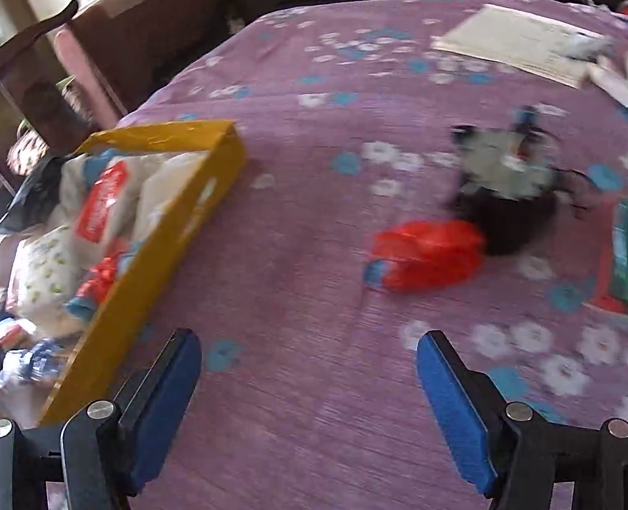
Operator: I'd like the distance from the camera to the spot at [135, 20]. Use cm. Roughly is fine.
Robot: 113
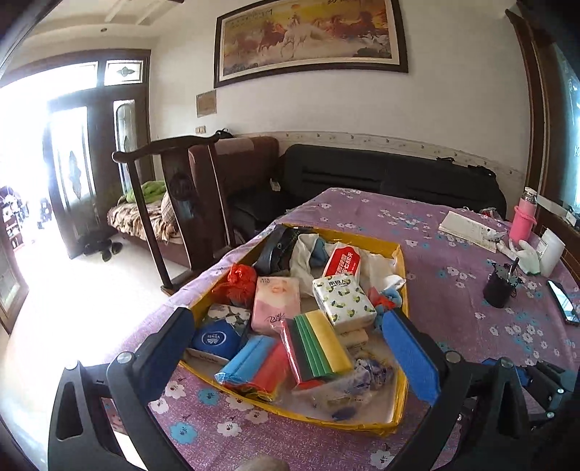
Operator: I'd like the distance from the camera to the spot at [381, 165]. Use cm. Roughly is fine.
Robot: 147
